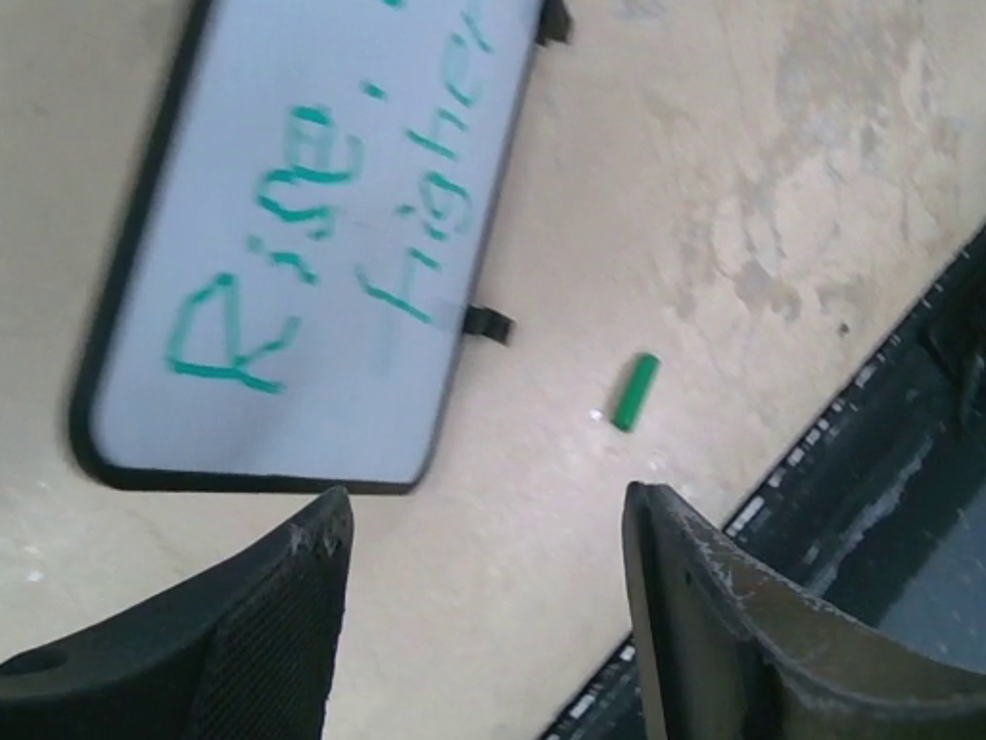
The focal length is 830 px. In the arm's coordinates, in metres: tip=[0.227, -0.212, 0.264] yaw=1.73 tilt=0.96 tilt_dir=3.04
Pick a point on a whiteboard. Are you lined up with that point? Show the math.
Whiteboard: pixel (267, 369)
Spot straight below the gripper: (363, 465)
Error right in the picture ≈ -0.038 m
Error up in the picture ≈ 0.031 m
Picture right, in the arm's axes = (cos(yaw), sin(yaw)) = (cos(1.73), sin(1.73)) = (-0.159, 0.987)
Picture up, in the arm's axes = (-sin(yaw), cos(yaw)) = (-0.987, -0.159)
Move = error right × picture right + error up × picture up = -0.038 × (-0.159, 0.987) + 0.031 × (-0.987, -0.159) = (-0.025, -0.042) m
Target = tip + move = (0.227, -0.212) + (-0.025, -0.042) = (0.202, -0.254) m
Length of the move = √((-0.025)² + (-0.042)²) = 0.049 m
Lined up (within 0.02 m)? 0.049 ≥ 0.02, so no
